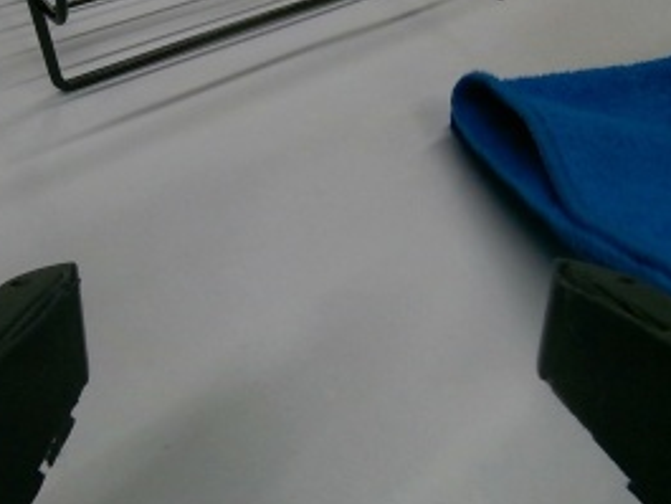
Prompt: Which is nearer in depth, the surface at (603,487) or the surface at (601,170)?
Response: The surface at (603,487)

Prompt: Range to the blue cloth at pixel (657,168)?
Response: Approximately 8.5 inches

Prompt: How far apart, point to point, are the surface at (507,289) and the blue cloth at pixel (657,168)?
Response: Approximately 3.4 inches

